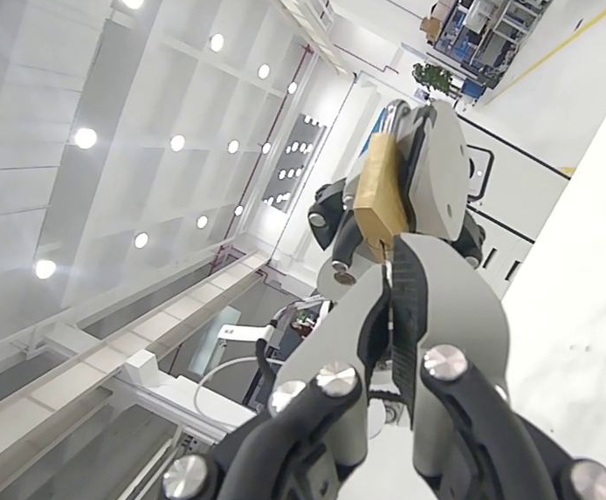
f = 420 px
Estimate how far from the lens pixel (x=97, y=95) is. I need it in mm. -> 4299
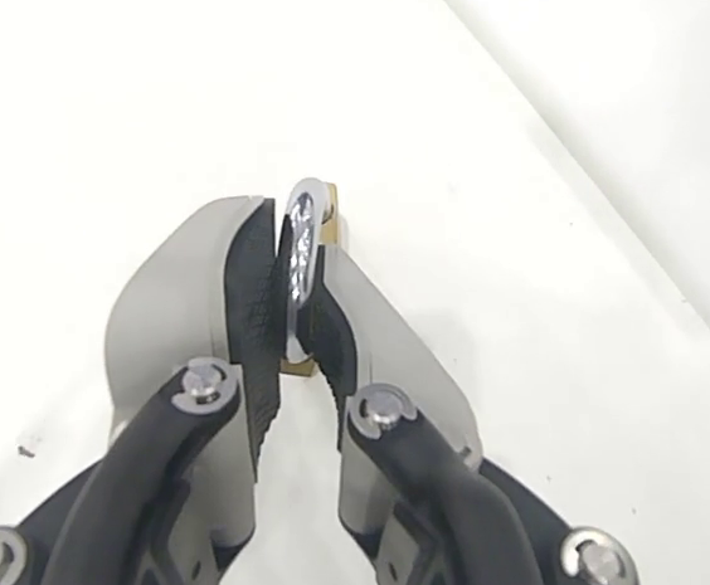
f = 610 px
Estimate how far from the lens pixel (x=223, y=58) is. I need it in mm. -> 171
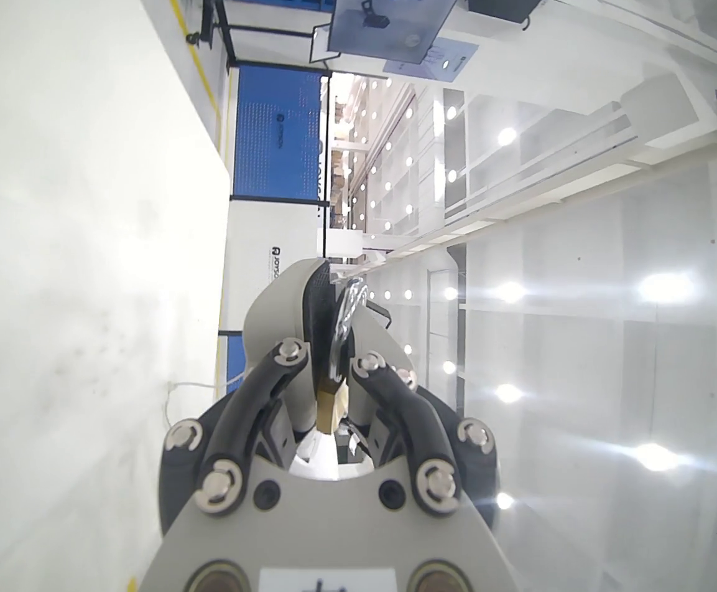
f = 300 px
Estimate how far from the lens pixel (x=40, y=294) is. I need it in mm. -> 161
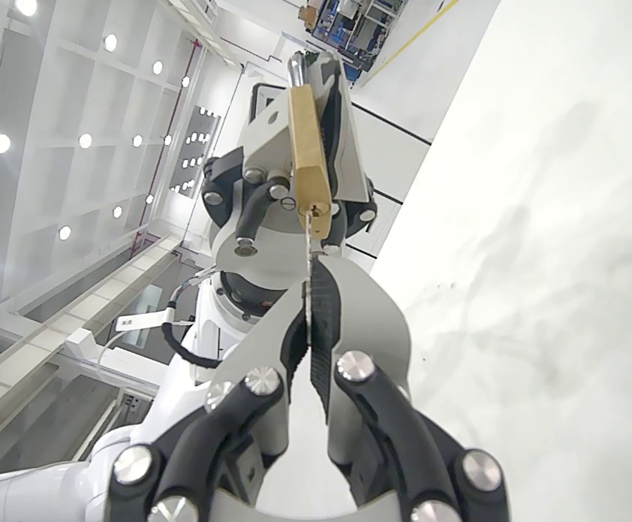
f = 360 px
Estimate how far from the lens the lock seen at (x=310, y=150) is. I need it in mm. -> 113
